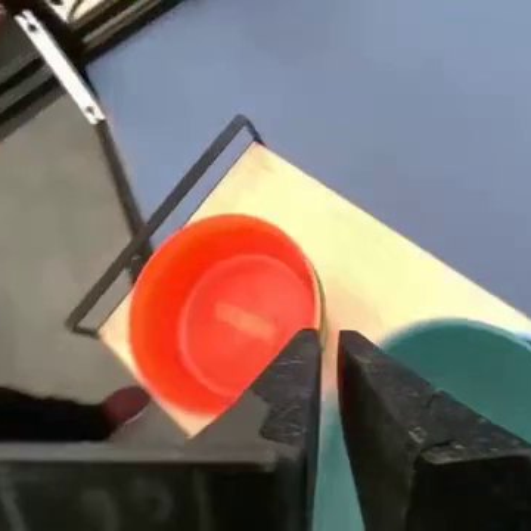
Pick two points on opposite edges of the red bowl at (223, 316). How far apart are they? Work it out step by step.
Actual size: about 11.9 cm
Edges: (140, 378), (289, 238)
Size in pixels = sqrt((289 - 140)^2 + (378 - 238)^2) = 204 px
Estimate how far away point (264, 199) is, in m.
0.349
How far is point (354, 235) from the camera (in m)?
0.319
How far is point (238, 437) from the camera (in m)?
0.061
